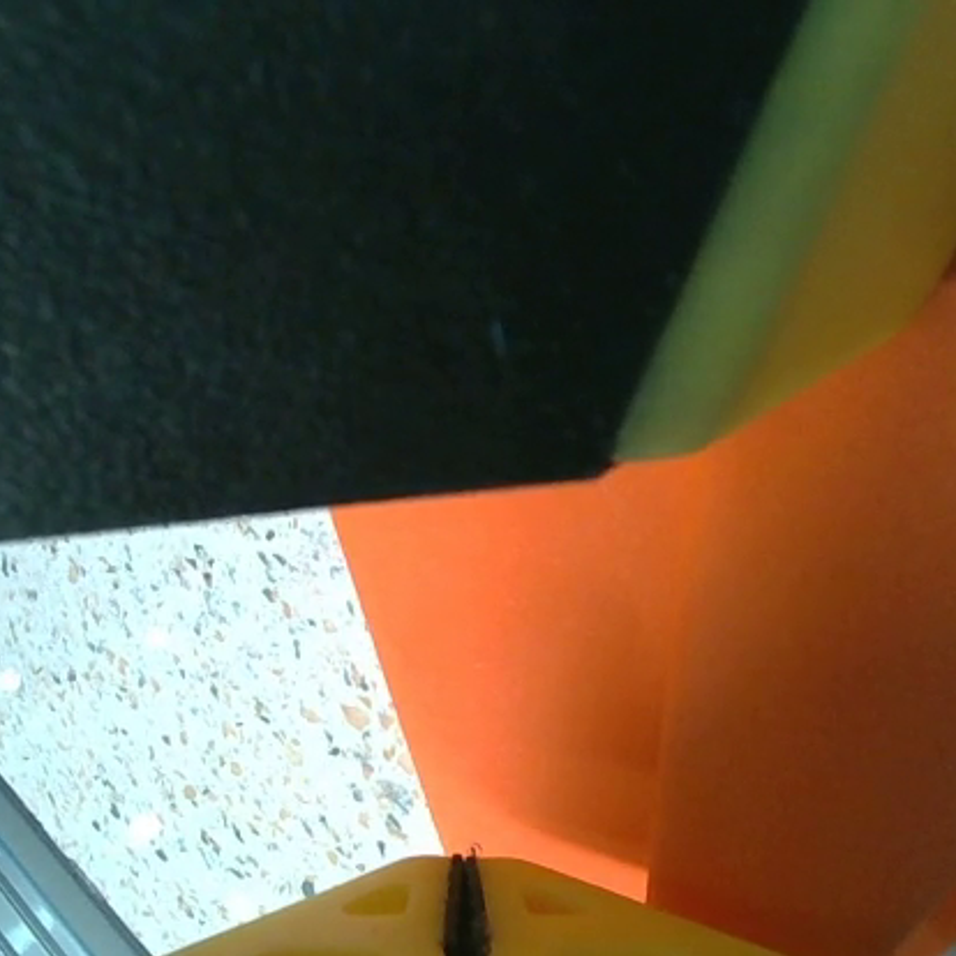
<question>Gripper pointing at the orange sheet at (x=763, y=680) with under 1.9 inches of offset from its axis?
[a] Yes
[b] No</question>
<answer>[a] Yes</answer>
